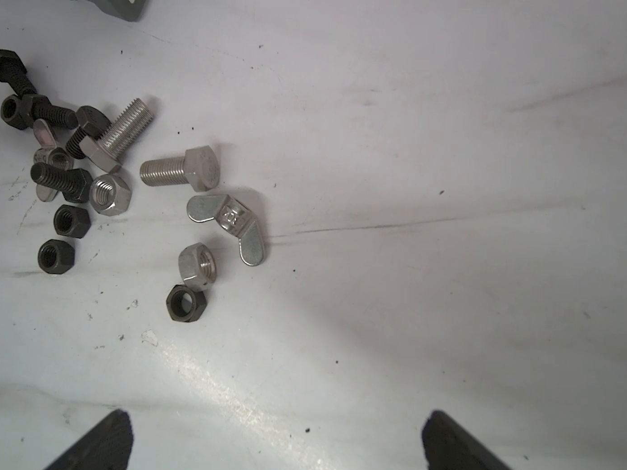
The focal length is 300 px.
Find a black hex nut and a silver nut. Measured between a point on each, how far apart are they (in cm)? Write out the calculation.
Black hex nut: at (56, 257), depth ~ 22.1 cm
Silver nut: at (196, 263), depth ~ 16.9 cm
Offset in the image plane ~ 11.7 cm
Depth offset = 22.1 - 16.9 = 5.2 cm
Straight-line distance = sqrt(offset in the image plane**2 + depth offset**2) = sqrt(11.7**2 + 5.2**2) = 12.8 cm
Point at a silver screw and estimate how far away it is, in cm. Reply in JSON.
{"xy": [193, 169], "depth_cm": 17.2}
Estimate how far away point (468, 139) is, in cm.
15.8
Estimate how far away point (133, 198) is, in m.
0.21
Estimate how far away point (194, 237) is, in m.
0.20
